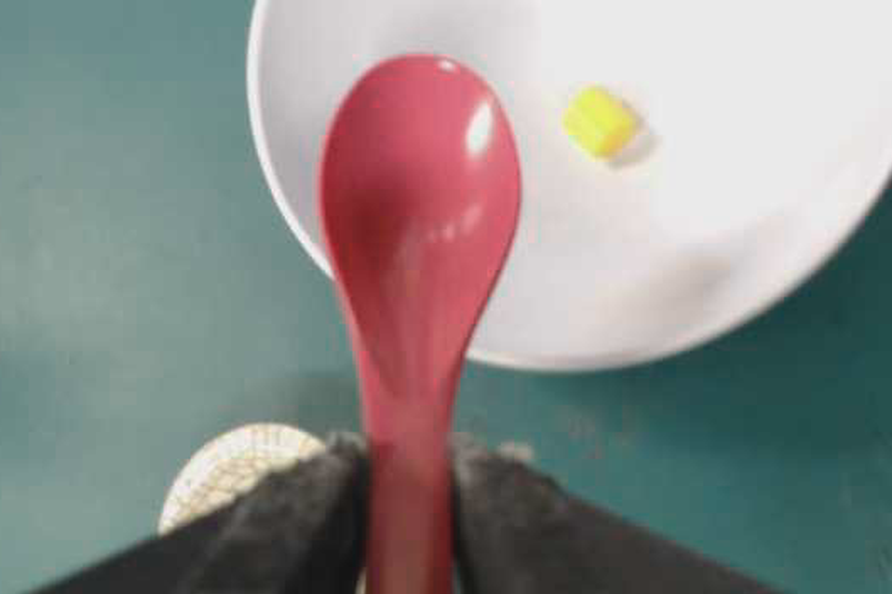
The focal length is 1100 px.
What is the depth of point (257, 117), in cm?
25.4
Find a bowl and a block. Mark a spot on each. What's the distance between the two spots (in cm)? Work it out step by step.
Bowl: pixel (769, 220), depth ≈ 25.8 cm
Block: pixel (597, 124), depth ≈ 27.7 cm
Difference across the image ≈ 4.7 cm
Depth difference = 27.7 − 25.8 = 1.9 cm
Distance = √(difference across the image² + depth difference²) = √(4.7² + 1.9²) = 5.1 cm
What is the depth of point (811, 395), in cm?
28.2
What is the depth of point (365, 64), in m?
0.281
